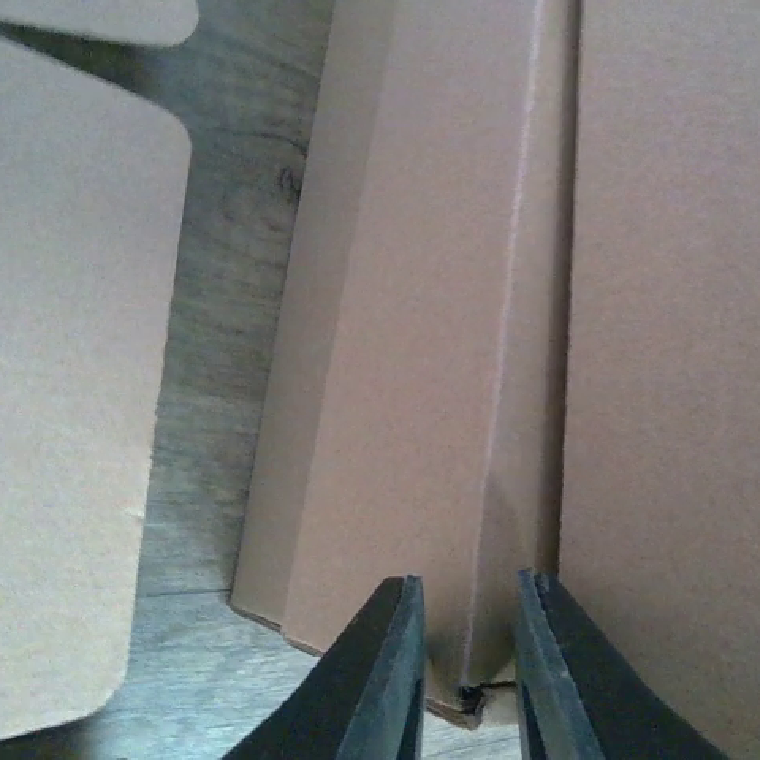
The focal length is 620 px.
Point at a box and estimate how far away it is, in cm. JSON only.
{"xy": [68, 165], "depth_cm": 16.2}
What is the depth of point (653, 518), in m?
0.09
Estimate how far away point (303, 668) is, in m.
0.20
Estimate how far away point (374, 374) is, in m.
0.14
